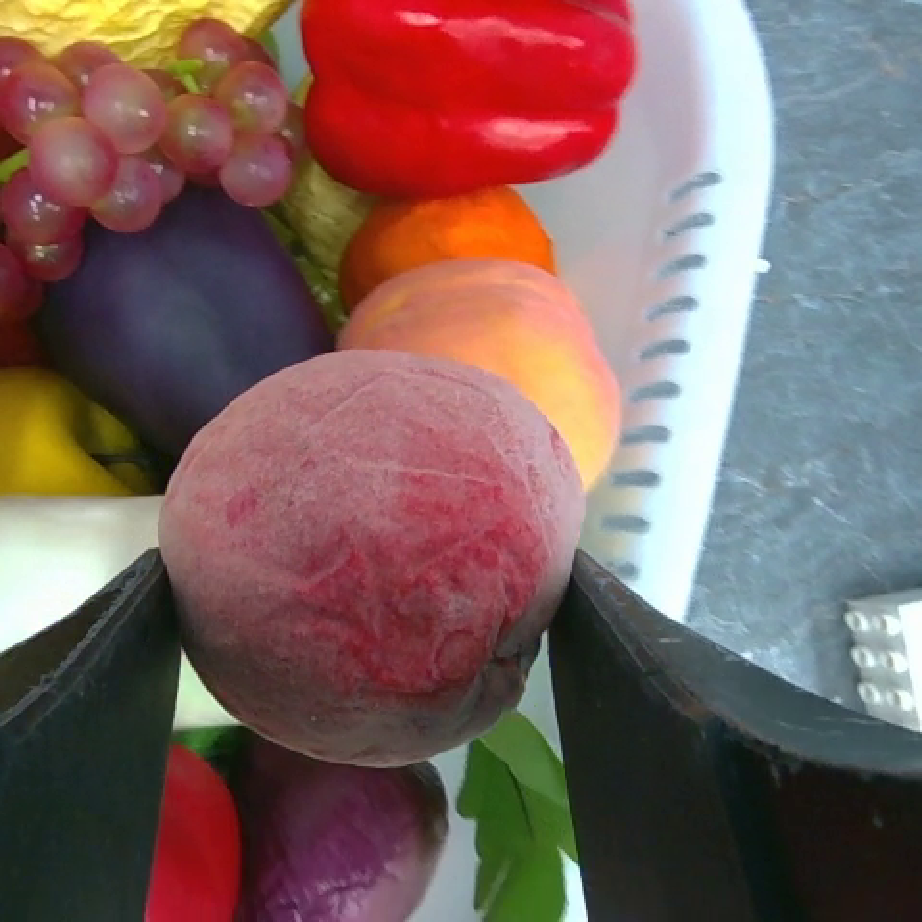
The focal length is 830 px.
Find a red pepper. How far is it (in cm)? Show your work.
Position in the image: (469, 87)
Edge pixels: (306, 99), (619, 99)
Span in the image = 619 - 306 = 313 px
Physical span ≈ 8.6 cm
Distance = focal length · physical span / span in the image = 830 · 8.6 / 313 = 22.8 cm
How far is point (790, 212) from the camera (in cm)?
39.2
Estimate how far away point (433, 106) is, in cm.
21.7
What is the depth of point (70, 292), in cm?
21.7
